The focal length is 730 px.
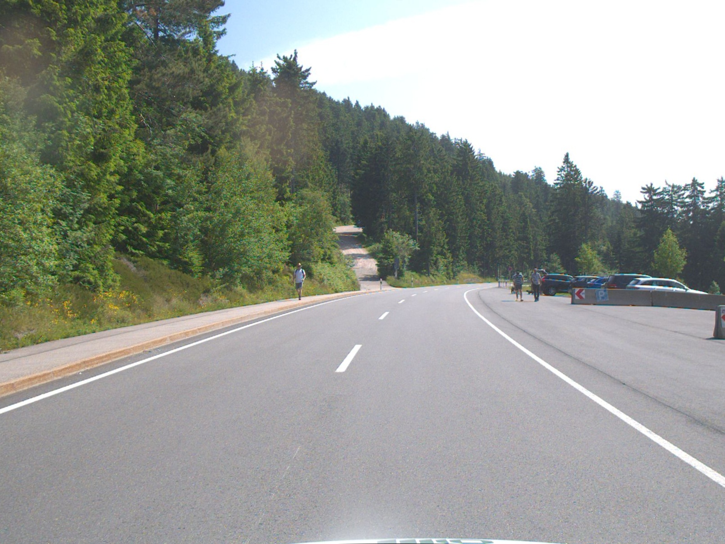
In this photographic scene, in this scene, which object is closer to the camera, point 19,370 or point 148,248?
point 19,370

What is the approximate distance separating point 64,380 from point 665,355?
10.8m

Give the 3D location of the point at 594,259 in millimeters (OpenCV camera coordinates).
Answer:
(21152, -1056, 65851)

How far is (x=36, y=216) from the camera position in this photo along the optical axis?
14505 mm

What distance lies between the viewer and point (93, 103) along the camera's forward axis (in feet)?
71.6

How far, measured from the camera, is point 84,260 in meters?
22.5

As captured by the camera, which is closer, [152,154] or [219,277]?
[219,277]

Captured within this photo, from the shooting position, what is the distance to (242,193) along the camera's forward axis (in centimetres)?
3485

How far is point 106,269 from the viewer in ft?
75.7

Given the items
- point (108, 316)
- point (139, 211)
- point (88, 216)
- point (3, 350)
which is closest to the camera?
point (3, 350)

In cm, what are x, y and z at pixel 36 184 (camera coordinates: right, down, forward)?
(-614, -157, 1407)

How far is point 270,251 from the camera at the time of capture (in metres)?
37.9

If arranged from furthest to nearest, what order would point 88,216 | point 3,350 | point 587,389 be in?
point 88,216
point 3,350
point 587,389

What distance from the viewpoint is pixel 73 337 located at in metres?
16.5

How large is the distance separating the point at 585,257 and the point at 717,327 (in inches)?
1942

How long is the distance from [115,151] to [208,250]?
978 centimetres

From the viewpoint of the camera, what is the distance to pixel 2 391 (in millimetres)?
8931

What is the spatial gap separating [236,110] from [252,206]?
1045 cm

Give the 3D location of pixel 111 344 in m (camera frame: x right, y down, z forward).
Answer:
(-4.68, 1.29, 13.92)

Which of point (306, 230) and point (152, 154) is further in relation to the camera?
point (306, 230)

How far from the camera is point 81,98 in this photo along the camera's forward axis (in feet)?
68.7

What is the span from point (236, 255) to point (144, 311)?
9.72 metres

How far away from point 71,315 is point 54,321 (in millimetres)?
409
